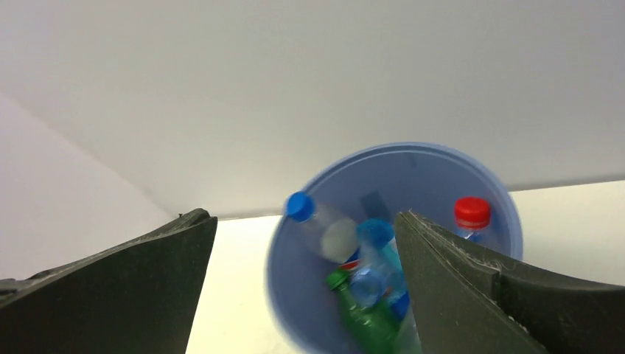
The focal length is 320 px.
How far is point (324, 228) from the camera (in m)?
0.39
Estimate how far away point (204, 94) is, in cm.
55.9
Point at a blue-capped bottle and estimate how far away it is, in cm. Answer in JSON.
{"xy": [326, 228], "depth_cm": 39.0}
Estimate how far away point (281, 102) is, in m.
0.53
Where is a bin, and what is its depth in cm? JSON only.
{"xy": [398, 177], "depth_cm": 38.5}
